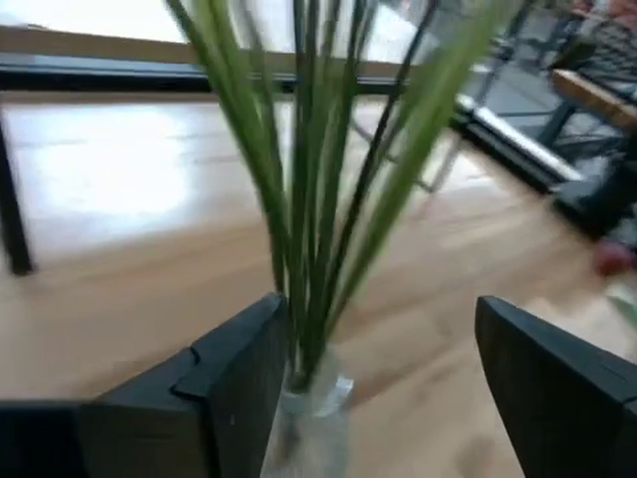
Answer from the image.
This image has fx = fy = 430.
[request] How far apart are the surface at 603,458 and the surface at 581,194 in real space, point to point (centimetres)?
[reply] Approximately 60.1 cm.
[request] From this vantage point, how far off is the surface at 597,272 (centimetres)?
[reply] That's 47.3 cm.
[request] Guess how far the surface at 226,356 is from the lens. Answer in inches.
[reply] Close to 2.8 in.
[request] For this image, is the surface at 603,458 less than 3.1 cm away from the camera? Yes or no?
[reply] No.
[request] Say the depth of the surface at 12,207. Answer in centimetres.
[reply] Roughly 24.2 cm from the viewpoint.
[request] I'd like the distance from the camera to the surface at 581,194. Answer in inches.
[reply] I'd estimate 22.1 in.
